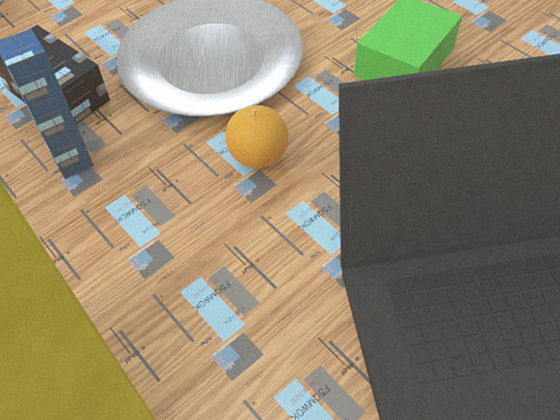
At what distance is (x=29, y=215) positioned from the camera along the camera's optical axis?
70.1 centimetres

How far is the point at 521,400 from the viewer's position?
1.812 ft

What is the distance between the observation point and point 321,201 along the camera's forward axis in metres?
0.704

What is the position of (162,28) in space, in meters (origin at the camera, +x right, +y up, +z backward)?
(-0.176, 0.272, -0.884)

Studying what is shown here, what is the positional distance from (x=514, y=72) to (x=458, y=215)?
0.157 metres

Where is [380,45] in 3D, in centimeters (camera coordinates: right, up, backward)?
(13.1, 21.5, -77.7)

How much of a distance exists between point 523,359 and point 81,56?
0.631 meters

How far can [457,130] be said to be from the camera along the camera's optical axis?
0.552 meters

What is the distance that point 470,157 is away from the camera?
22.54 inches

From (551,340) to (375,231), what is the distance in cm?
19.9

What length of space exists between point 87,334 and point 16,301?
0.072 meters

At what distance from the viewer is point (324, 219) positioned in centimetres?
68.9

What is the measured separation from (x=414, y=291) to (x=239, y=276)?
186 mm

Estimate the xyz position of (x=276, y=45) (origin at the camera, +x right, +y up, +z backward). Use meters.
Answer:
(-0.004, 0.237, -0.855)

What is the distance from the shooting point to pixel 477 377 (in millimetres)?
565

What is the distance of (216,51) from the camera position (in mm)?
861

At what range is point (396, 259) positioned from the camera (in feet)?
2.096
